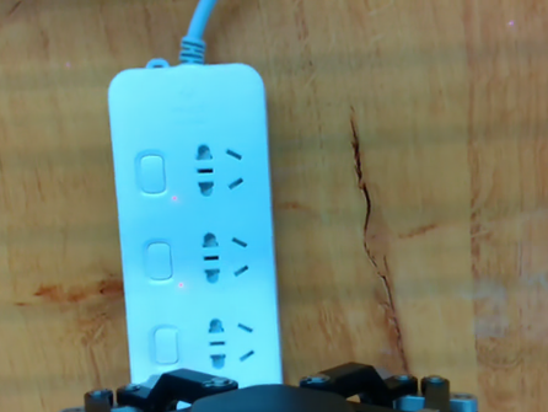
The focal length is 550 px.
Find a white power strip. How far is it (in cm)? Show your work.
Position in the image: (187, 110)
Opposite edges: (120, 227), (272, 219)
Size in pixels = √((272 − 120)² + (227 − 219)²) = 152 px
Physical size ≈ 7.3 cm
Distance = focal length × physical size / size in pixels = 550 × 7.3 / 152 = 26.4 cm
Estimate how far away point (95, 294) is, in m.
0.30
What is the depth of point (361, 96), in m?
0.29
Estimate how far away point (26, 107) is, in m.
0.29
